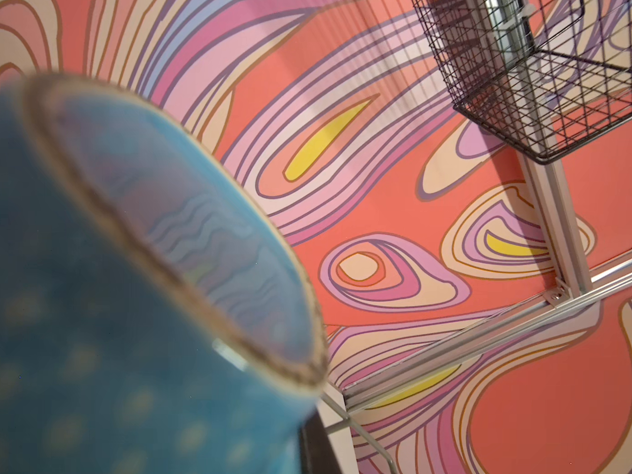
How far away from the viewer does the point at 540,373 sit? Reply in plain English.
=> Judging by eye, the point at 540,373 is 21.2 inches from the camera.
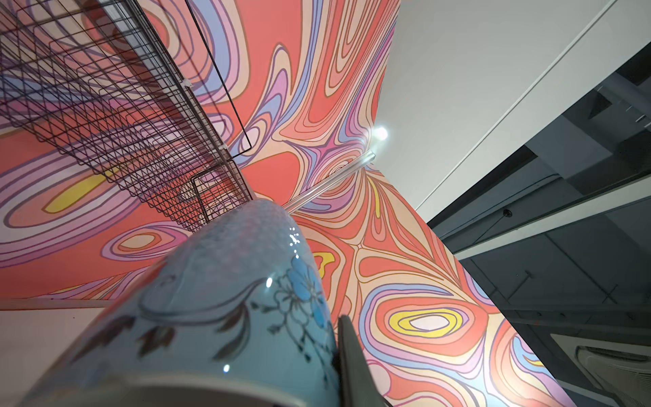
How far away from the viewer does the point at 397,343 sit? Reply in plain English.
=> Judging by eye, the point at 397,343 is 27.9 inches from the camera.
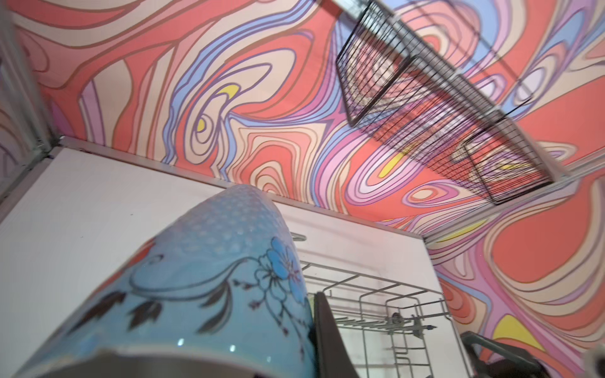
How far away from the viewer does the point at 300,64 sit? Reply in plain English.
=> Judging by eye, the point at 300,64 is 14.9 inches from the camera.
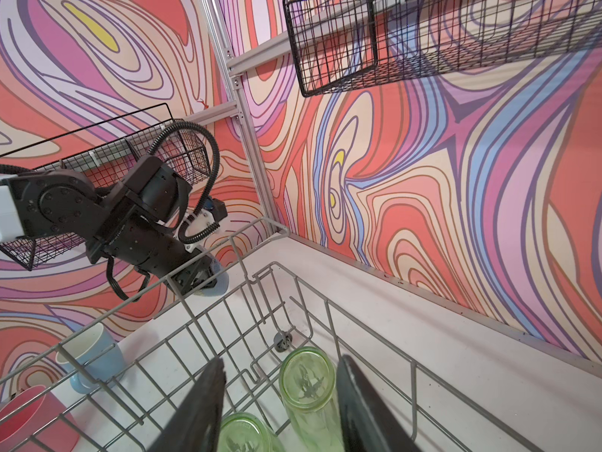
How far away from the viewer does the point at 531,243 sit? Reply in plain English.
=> Judging by eye, the point at 531,243 is 14.9 inches from the camera.
